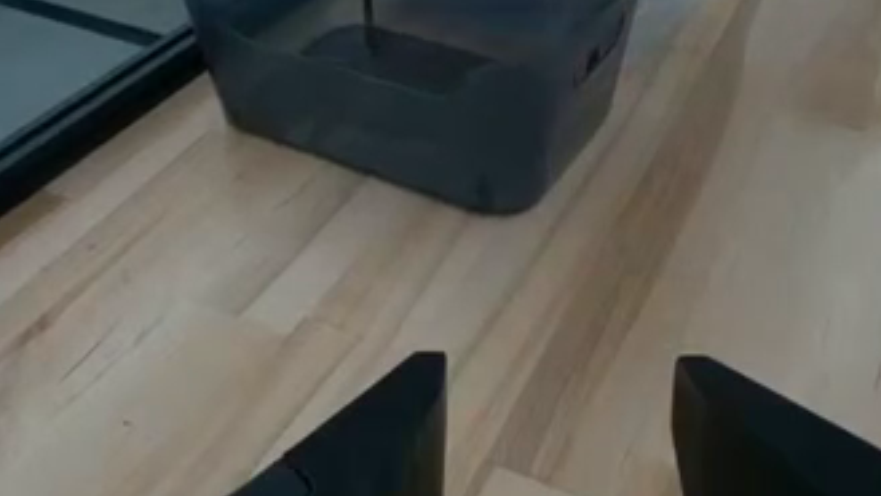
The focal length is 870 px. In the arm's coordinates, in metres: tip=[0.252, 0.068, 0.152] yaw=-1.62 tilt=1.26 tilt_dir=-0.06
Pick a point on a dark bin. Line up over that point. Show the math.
Dark bin: at (413, 33)
Where the gripper would land: below the image
Error right in the image ≈ -0.054 m
Error up in the image ≈ 0.407 m
Image right, in the arm's axes = (cos(yaw), sin(yaw)) = (cos(-1.62), sin(-1.62)) = (-0.049, -0.999)
Image up, in the arm's axes = (-sin(yaw), cos(yaw)) = (0.999, -0.049)
Move = error right × image right + error up × image up = -0.054 × (-0.049, -0.999) + 0.407 × (0.999, -0.049) = (0.409, 0.034) m
Target = tip + move = (0.252, 0.068) + (0.409, 0.034) = (0.661, 0.102) m
Distance to move = √(0.409² + 0.034²) = 0.410 m
Lined up before the move (within 0.02 m)? 0.410 ≥ 0.02, so no
